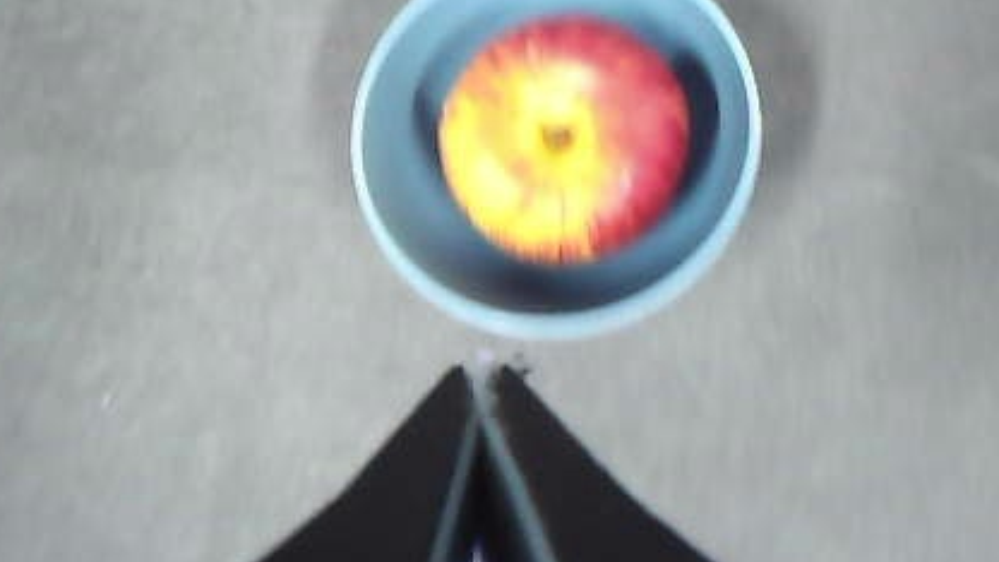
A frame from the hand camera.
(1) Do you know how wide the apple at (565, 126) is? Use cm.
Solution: 7.5 cm or so.
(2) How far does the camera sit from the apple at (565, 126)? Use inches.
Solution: I'd say 12.4 in.
